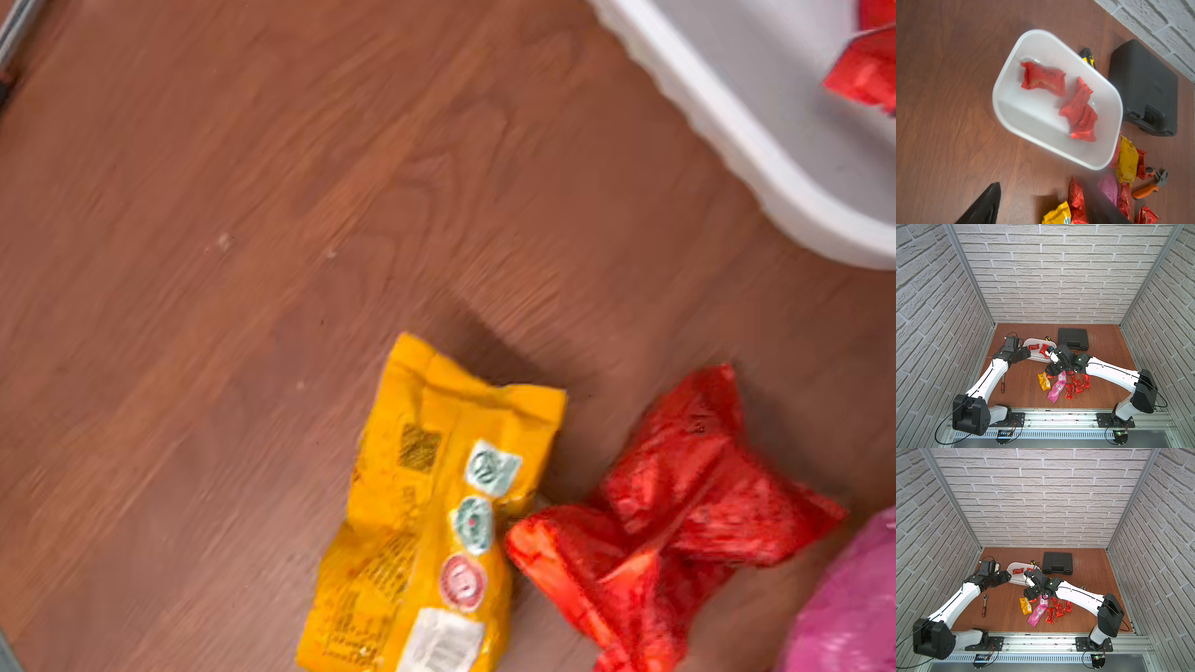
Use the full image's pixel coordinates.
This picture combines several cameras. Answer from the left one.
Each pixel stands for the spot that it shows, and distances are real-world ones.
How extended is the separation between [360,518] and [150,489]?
9.7 centimetres

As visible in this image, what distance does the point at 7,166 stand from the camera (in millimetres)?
325

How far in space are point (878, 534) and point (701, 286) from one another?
0.082m

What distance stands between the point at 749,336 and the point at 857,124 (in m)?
0.068

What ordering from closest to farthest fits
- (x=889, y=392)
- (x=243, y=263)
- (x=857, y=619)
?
(x=857, y=619)
(x=889, y=392)
(x=243, y=263)

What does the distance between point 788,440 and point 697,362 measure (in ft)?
0.110

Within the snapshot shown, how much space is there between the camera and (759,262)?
242 mm

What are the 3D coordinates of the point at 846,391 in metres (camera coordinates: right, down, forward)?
(0.116, 0.015, 0.231)

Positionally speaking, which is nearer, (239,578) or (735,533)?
(735,533)

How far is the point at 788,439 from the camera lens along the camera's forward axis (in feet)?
0.767

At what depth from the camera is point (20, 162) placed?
323mm

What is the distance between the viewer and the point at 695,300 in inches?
9.65

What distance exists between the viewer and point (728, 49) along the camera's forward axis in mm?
250

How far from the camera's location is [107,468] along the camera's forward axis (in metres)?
0.296

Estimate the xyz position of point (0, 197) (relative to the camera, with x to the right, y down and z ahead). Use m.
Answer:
(-0.195, -0.056, 0.324)

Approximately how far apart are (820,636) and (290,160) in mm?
223

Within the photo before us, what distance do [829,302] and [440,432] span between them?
0.402 ft

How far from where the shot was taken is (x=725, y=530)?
20.8 centimetres

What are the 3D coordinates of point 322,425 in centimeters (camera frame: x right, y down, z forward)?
(-4.7, 2.9, 27.5)

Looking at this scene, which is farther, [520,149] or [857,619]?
[520,149]

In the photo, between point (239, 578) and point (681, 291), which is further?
point (239, 578)

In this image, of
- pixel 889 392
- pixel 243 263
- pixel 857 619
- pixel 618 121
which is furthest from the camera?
pixel 243 263

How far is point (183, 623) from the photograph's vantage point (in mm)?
279
